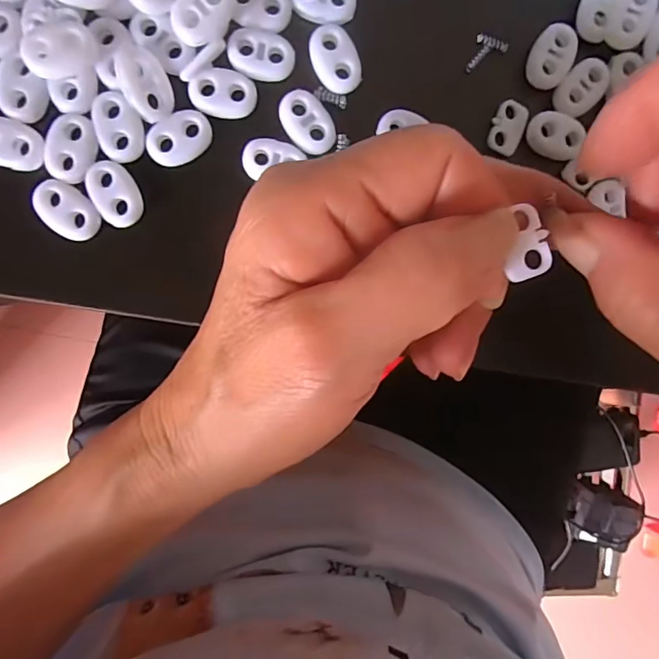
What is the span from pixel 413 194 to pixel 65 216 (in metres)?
0.121

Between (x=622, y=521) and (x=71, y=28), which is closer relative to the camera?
(x=71, y=28)

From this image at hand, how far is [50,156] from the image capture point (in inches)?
6.45

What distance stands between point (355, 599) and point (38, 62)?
9.59 inches

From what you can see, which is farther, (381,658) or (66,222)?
(381,658)

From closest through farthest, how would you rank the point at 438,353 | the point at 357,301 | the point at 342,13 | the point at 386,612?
the point at 357,301
the point at 438,353
the point at 342,13
the point at 386,612

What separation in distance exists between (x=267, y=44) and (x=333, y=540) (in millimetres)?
209

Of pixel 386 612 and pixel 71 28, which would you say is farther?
pixel 386 612

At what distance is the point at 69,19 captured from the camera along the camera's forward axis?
153mm

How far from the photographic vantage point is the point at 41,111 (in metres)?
0.164

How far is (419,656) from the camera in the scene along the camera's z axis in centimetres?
20.6

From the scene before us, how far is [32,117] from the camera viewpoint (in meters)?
0.163

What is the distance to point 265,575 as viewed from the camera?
229 mm

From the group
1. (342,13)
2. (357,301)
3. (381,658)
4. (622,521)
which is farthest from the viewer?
(622,521)

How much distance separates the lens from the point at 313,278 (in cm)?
11.3

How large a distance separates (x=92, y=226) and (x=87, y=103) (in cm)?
4.1

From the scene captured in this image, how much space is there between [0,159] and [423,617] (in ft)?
0.807

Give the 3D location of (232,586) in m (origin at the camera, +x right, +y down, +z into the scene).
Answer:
(-0.044, 0.116, 0.220)

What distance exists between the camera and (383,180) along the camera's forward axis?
113mm

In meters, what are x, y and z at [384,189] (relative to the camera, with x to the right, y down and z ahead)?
(0.013, -0.032, 0.113)

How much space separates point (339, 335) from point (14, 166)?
0.450 ft

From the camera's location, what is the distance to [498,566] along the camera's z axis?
0.285 m

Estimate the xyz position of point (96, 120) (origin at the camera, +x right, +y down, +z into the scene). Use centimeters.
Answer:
(-7.8, -7.0, 16.4)
